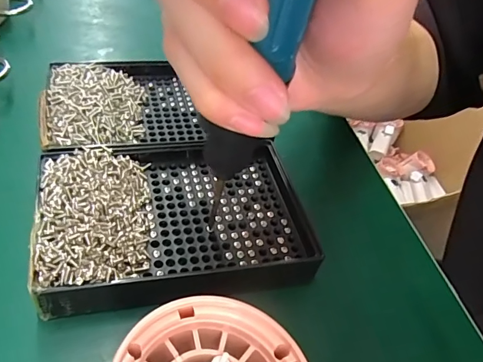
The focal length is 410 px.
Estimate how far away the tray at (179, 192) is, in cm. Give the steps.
Edge pixels: (29, 254), (323, 254)
True span ≈ 17.3 cm
Span in the image = 323 - 29 = 294 px
Distance = focal length · true span / span in the image = 410 · 17.3 / 294 = 24.1 cm
